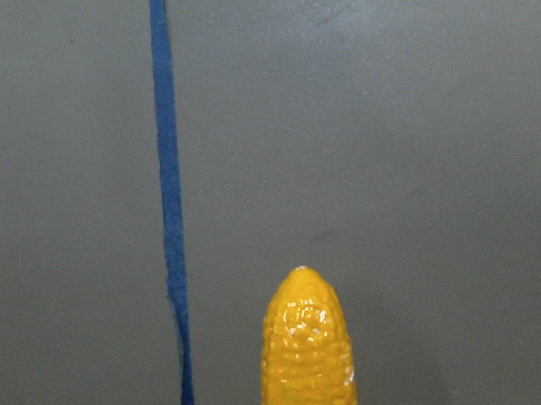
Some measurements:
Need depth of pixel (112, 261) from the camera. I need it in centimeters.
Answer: 20.5
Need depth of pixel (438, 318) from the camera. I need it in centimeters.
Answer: 19.0
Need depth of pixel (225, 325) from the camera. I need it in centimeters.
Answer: 19.9
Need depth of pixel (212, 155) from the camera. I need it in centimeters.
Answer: 20.1
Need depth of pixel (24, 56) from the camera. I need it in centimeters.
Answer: 21.0
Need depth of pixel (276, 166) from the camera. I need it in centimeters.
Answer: 19.8
